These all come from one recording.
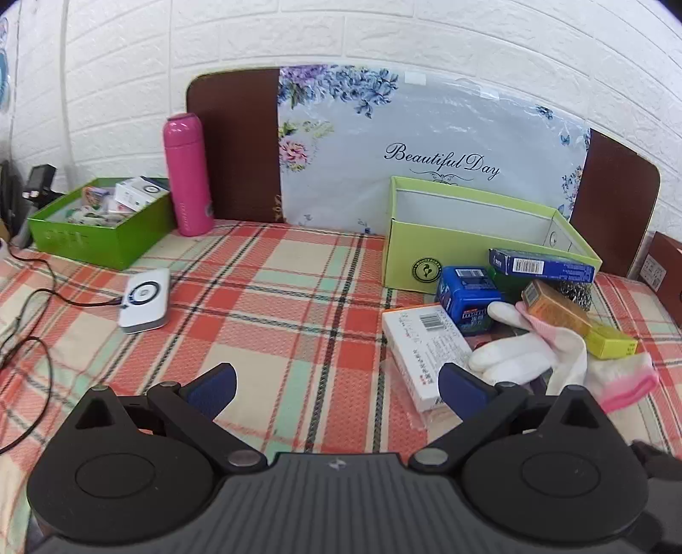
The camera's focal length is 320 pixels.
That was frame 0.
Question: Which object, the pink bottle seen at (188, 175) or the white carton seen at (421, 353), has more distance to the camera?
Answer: The pink bottle.

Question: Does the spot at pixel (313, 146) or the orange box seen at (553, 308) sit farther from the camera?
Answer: The spot at pixel (313, 146).

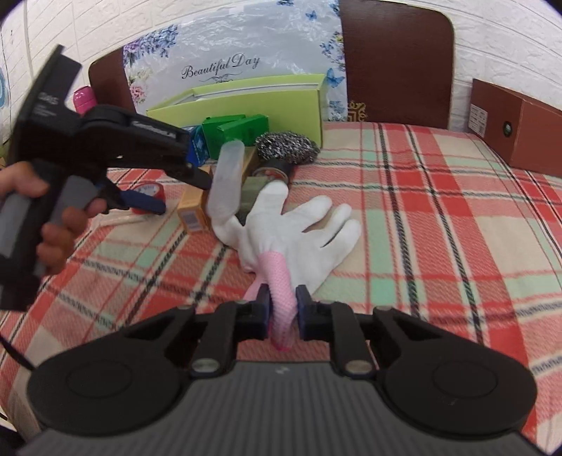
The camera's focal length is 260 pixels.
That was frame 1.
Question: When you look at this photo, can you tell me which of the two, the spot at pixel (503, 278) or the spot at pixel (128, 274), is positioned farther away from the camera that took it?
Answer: The spot at pixel (128, 274).

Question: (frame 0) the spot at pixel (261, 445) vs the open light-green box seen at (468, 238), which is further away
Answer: The open light-green box seen at (468, 238).

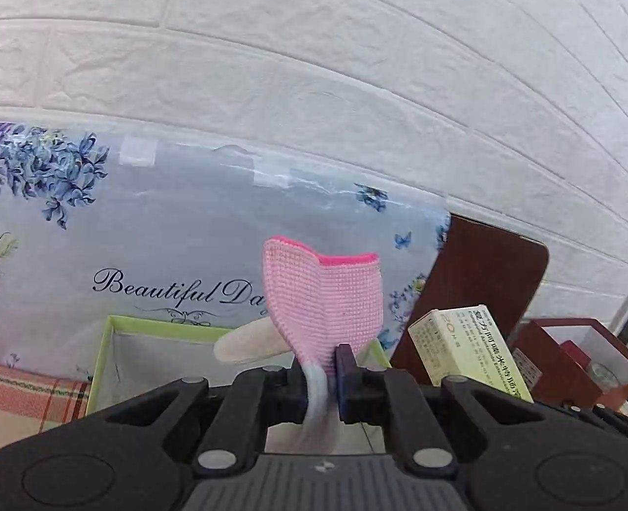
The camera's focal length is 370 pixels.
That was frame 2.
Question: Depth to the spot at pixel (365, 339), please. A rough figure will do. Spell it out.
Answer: Six inches.

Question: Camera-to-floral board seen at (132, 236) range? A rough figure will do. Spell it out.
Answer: Eleven inches.

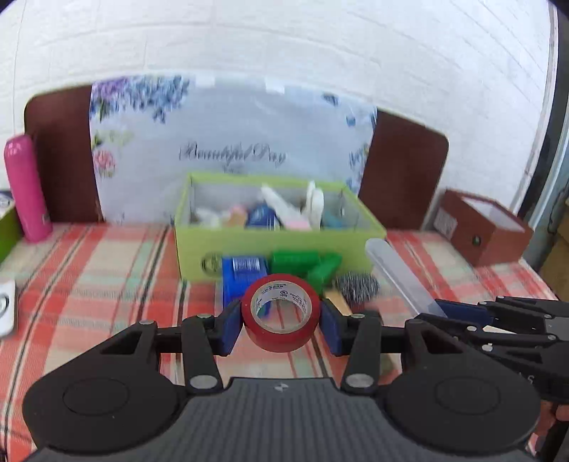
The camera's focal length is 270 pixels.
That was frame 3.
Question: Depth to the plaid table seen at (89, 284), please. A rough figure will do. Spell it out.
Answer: Eleven inches.

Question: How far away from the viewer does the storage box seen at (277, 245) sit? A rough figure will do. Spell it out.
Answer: Thirteen inches.

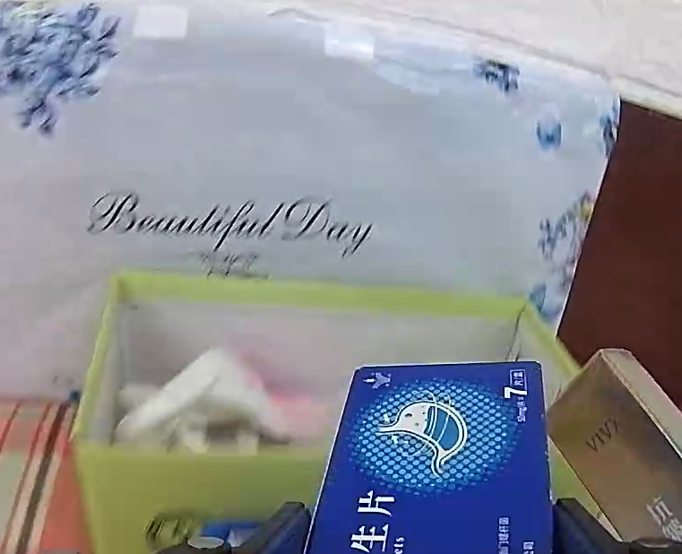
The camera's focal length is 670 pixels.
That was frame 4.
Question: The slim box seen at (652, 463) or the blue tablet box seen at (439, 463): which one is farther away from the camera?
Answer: The slim box.

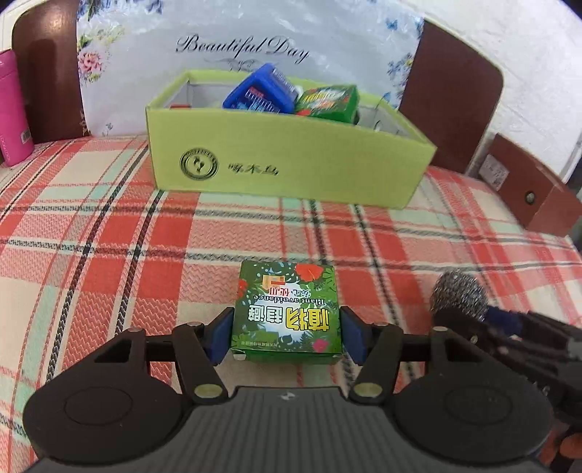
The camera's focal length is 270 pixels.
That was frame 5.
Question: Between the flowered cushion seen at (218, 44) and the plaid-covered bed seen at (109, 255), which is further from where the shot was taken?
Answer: The flowered cushion.

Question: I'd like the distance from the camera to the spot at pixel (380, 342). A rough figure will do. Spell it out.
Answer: Three inches.

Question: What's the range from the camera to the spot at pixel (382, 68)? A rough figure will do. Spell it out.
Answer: Twelve inches.

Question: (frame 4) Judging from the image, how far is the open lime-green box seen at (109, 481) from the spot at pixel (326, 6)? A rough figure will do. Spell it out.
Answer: Eleven inches.

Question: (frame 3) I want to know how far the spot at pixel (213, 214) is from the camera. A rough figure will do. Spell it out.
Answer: Seventeen inches.

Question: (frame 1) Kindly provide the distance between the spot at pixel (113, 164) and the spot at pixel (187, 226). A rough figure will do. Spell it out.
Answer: Four inches.

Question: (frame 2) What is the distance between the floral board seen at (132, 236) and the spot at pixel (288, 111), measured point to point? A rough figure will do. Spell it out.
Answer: Six inches.

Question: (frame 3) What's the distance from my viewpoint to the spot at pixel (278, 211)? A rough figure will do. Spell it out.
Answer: Fifteen inches.

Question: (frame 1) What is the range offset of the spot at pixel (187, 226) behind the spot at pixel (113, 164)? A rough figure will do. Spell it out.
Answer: Three inches.

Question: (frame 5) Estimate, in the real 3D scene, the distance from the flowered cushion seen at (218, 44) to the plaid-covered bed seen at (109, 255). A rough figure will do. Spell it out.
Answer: Eleven inches.

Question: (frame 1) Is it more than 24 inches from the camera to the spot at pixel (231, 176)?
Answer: Nope.

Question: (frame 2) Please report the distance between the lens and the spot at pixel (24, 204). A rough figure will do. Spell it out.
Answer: Nine inches.

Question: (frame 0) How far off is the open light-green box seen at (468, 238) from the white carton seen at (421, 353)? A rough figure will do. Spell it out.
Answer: Five inches.

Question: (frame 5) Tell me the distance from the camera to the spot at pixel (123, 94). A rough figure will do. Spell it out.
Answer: Eleven inches.

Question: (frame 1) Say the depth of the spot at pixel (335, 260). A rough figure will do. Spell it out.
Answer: Eight inches.

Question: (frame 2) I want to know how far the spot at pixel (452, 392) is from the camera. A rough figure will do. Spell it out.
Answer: Three inches.

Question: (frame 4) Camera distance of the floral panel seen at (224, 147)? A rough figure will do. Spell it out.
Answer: Fifteen inches.

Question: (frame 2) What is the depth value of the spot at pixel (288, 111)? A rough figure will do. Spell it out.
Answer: Eleven inches.

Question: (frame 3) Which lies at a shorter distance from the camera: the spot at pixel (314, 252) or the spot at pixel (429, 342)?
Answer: The spot at pixel (429, 342).

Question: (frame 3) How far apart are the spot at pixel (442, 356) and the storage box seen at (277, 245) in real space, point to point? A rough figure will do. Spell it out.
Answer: Eleven inches.

